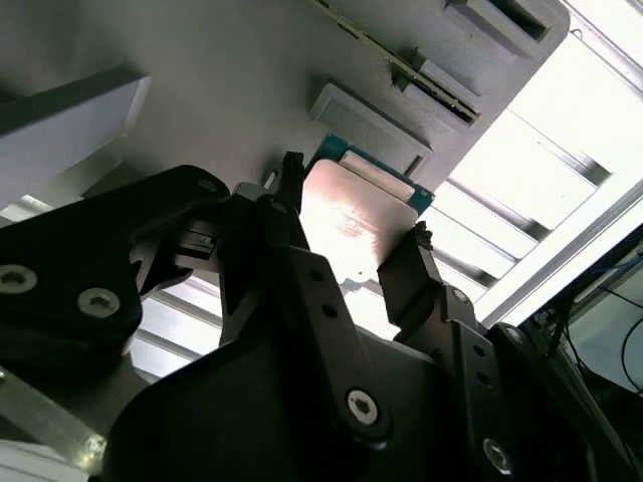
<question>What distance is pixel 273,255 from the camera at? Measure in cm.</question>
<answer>I'd say 9.0 cm.</answer>
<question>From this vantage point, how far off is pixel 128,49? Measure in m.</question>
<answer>That's 0.171 m.</answer>
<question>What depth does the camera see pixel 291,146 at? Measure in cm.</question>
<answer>The camera is 19.1 cm from pixel 291,146.</answer>
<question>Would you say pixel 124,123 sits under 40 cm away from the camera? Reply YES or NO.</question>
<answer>YES</answer>
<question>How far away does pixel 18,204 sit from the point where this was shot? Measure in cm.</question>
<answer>It's roughly 22.0 cm from the lens.</answer>
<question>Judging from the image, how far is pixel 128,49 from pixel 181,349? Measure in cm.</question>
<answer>Looks like 19.4 cm.</answer>
